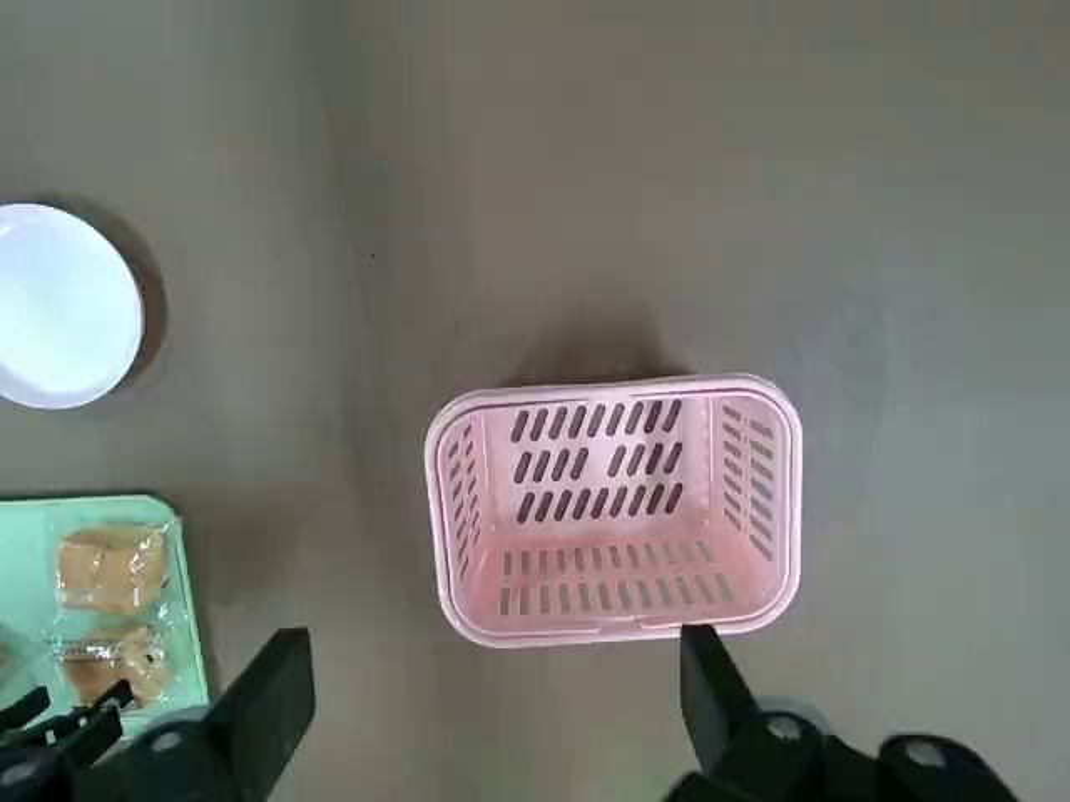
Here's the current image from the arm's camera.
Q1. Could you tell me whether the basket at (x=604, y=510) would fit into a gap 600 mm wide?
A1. Yes.

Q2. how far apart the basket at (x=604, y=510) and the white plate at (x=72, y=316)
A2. Straight line: 527 mm.

